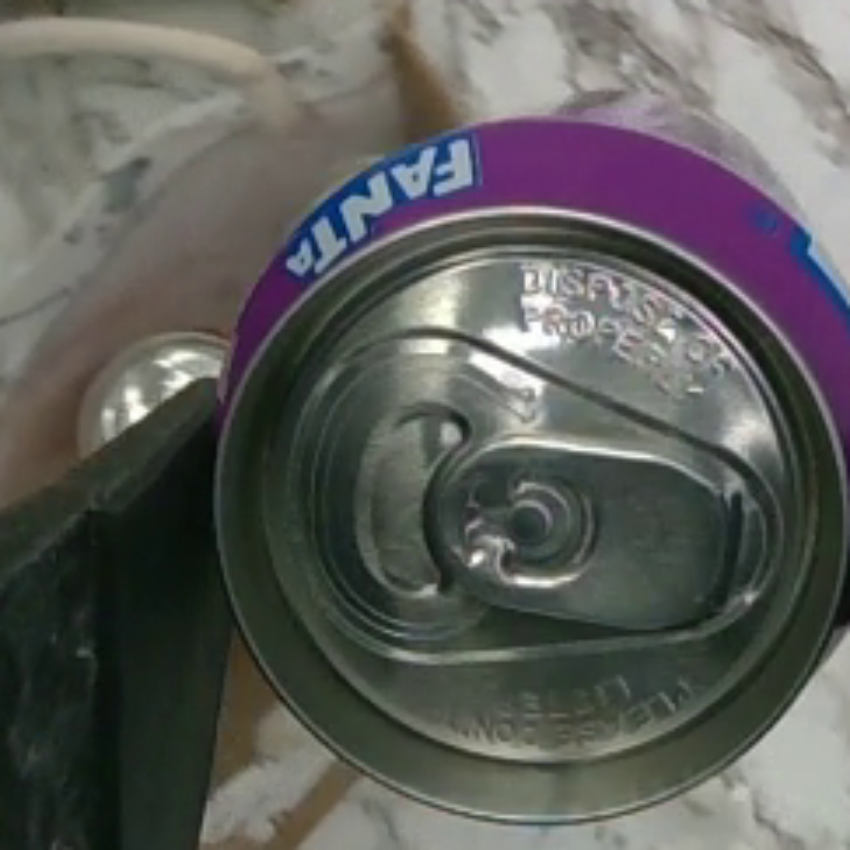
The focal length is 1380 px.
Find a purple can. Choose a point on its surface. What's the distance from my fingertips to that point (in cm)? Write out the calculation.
Where the fingertips would meet: at (565, 403), depth ≈ 14.9 cm
Purple can: at (557, 428), depth ≈ 11.7 cm
Forward = object depth - fingertip depth = 11.7 - 14.9 = -3.2 cm
Right of the fingertips ≈ 0.1 cm
Down from the fingertips ≈ -0.2 cm
Total distance = √(forward² + right² + down²) = √((-3.2)² + 0.1² + (-0.2)²) = 3.2 cm
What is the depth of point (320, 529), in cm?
11.7
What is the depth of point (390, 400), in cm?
11.6
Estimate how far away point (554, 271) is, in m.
0.115
